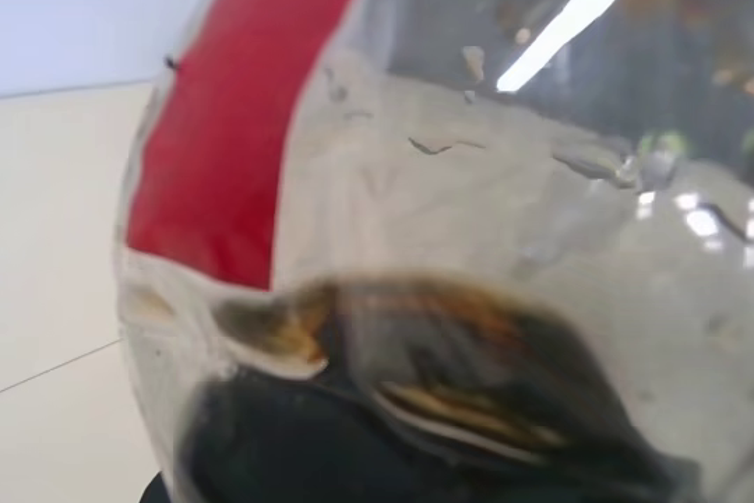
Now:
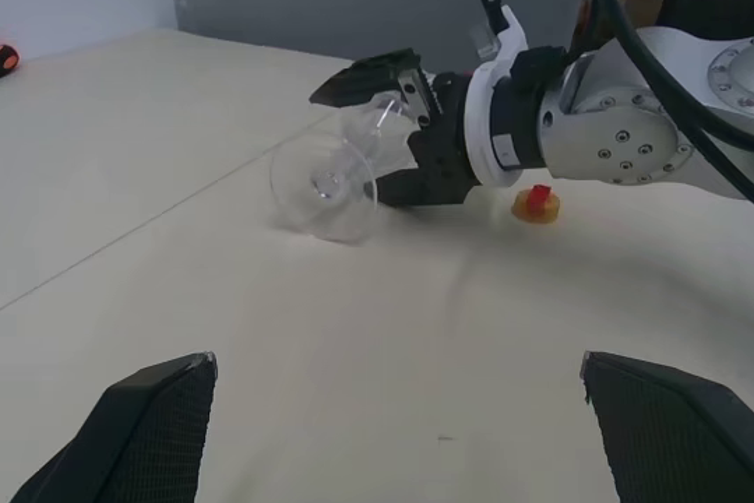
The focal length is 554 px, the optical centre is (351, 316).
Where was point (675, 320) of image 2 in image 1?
out of view
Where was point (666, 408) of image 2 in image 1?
on the gripper
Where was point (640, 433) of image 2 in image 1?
on the gripper
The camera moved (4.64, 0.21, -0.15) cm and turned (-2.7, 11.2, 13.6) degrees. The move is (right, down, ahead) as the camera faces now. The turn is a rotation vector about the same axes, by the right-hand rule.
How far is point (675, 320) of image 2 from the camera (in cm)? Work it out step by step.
In image 1: out of view, so can't triangulate
Depth ≈ 27.3 cm
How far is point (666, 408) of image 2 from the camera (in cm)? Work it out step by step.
In image 1: it moves with the camera, so can't triangulate
Depth ≈ 7.7 cm
